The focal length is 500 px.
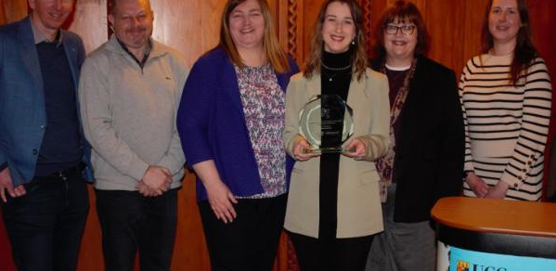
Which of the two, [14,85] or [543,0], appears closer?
[14,85]

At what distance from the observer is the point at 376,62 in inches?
83.6

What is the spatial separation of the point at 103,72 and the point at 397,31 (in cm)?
121

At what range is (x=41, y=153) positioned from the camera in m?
2.10

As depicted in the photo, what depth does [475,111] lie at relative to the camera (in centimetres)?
219

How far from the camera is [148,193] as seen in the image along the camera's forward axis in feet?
7.01

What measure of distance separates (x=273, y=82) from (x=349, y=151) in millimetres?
455

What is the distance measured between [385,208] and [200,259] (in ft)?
4.00

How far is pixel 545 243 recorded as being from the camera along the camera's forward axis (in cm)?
132

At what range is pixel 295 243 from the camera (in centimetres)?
190

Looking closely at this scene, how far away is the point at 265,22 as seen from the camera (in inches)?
78.8

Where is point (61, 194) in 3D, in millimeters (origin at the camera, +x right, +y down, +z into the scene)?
(-902, 245, 2157)

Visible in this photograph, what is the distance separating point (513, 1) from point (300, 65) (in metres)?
1.11

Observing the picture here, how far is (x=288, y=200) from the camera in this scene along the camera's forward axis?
1.93 metres

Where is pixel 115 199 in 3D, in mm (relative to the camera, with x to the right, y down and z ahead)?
(-673, 263, 2133)

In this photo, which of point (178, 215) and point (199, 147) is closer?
point (199, 147)

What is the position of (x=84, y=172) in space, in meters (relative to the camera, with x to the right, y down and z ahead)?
(-0.85, 0.16, 2.28)

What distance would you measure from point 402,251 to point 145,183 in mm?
1119

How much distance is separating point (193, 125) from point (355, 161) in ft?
2.07

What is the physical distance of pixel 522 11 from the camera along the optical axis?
2.11 meters

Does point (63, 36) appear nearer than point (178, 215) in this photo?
Yes
